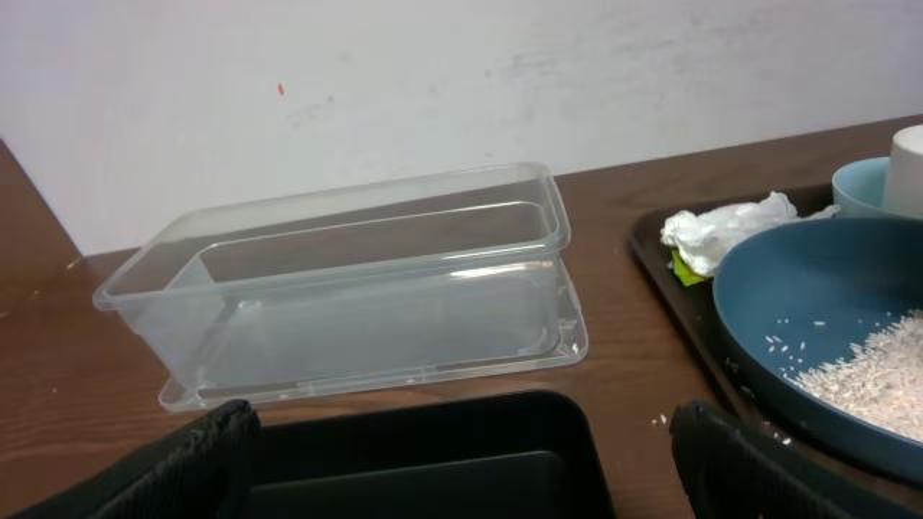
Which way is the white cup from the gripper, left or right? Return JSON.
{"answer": "right"}
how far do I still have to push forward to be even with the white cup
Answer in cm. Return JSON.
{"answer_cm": 25.0}
